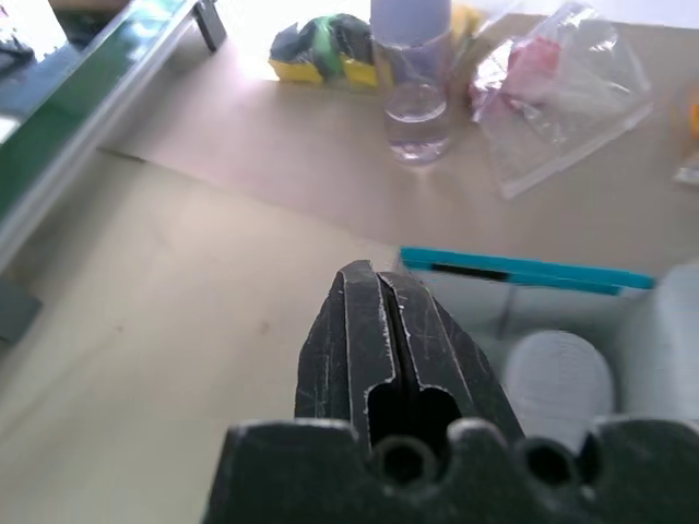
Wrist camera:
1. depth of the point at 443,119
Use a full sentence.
Looking through the camera, the point at 443,119 is about 0.391 m away.
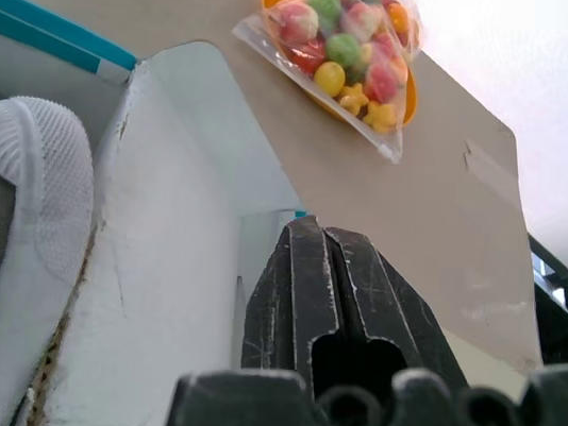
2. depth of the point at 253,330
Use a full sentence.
Looking through the camera, the point at 253,330 is about 0.065 m away.
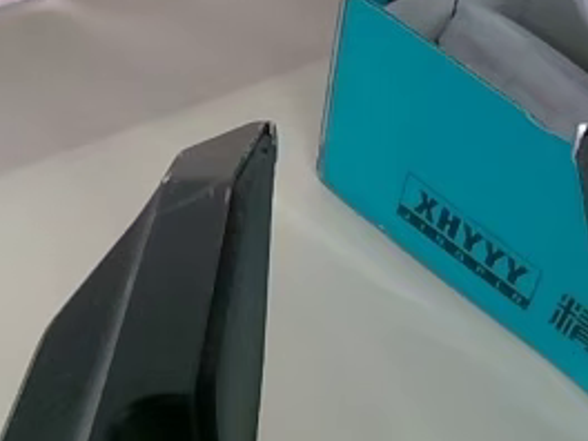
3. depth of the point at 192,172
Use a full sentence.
Looking through the camera, the point at 192,172 is about 0.082 m away.
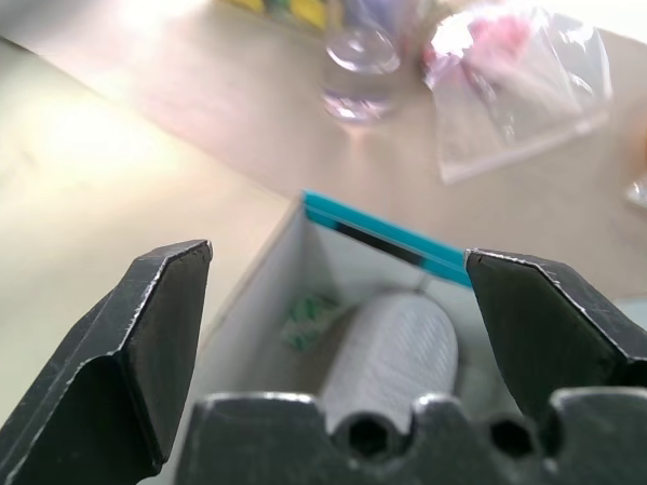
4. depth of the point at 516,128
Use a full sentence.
Looking through the camera, the point at 516,128 is about 0.347 m away.
